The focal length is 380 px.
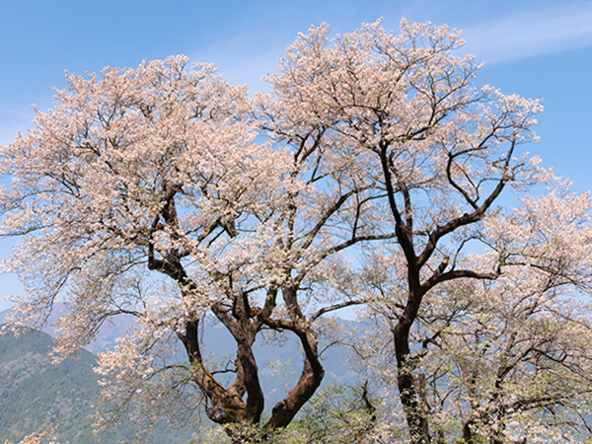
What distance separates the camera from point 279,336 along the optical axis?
16.0 m

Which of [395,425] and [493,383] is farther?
[395,425]

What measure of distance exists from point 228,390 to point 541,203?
1144 centimetres

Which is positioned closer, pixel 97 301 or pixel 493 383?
pixel 493 383

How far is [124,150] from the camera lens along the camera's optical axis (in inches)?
477

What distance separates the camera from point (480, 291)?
12914mm

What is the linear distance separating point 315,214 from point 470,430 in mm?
8468

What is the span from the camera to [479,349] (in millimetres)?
10281

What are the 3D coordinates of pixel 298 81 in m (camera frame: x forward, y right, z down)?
(13.16, 0.09, -4.91)

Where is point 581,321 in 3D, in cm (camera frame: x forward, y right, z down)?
(1095, 829, 288)

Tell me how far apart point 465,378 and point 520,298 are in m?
2.57

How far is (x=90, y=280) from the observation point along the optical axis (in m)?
11.9

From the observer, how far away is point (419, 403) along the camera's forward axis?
11.2m

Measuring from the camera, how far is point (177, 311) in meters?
9.20

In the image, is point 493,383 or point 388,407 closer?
point 493,383

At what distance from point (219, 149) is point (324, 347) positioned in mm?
7255

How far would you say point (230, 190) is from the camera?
10.3 m

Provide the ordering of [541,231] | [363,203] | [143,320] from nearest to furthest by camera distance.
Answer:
1. [143,320]
2. [541,231]
3. [363,203]

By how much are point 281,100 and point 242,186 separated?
5615 millimetres

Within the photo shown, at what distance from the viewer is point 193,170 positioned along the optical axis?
34.7 feet

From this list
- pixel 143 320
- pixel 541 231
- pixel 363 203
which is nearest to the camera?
pixel 143 320

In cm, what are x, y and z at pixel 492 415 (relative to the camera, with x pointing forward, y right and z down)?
(1005, 524, 516)

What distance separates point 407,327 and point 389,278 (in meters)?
2.82
